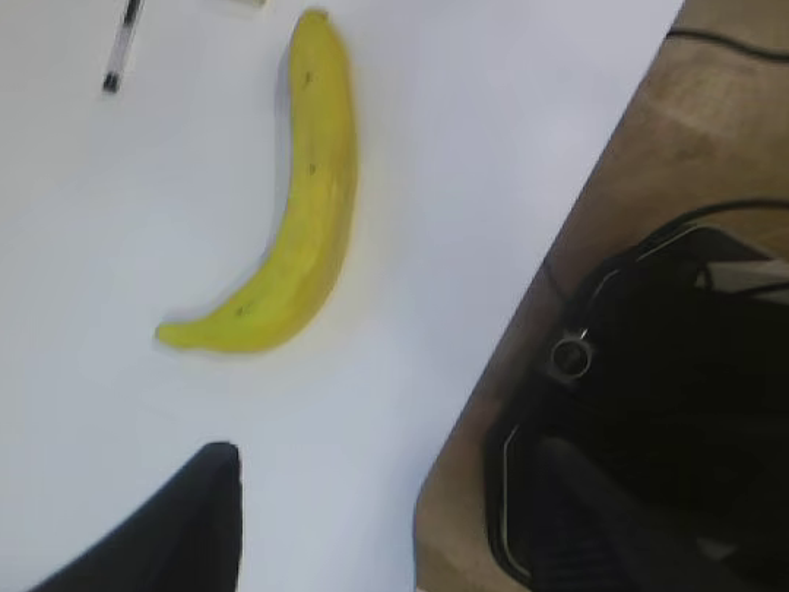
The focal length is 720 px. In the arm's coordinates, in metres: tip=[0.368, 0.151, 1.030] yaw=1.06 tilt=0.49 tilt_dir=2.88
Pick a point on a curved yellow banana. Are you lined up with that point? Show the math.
Curved yellow banana: at (287, 291)
Spot straight below the gripper: (441, 422)
Offset right in the picture ≈ -0.076 m
Offset up in the picture ≈ 0.066 m
Picture right, in the arm's axes = (cos(yaw), sin(yaw)) = (cos(1.06), sin(1.06)) = (0.489, 0.872)
Picture up, in the arm's axes = (-sin(yaw), cos(yaw)) = (-0.872, 0.489)
Move = offset right · picture right + offset up · picture up = -0.076 · (0.489, 0.872) + 0.066 · (-0.872, 0.489) = (-0.095, -0.034) m
New position = tip + move = (0.368, 0.151) + (-0.095, -0.034) = (0.273, 0.117) m
Length of the move = √((-0.095)² + (-0.034)²) = 0.101 m
Lined up (within 0.02 m)? 0.101 ≥ 0.02, so no
